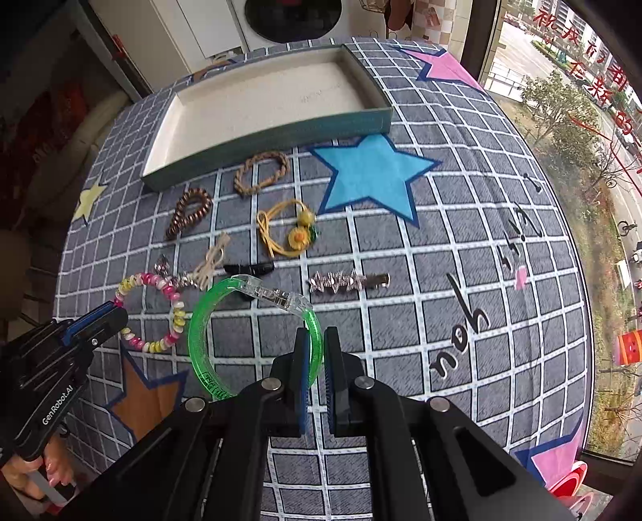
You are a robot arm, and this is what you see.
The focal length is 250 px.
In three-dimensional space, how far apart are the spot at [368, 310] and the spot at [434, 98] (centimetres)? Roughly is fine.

Roughly 29 centimeters

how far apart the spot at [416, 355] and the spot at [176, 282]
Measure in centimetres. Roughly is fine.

Roughly 22 centimeters

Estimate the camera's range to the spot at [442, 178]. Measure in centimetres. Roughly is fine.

Roughly 21 centimeters

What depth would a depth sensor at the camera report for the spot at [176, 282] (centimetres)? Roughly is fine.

Roughly 21 centimeters

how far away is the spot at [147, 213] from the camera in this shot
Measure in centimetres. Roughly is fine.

Roughly 24 centimeters

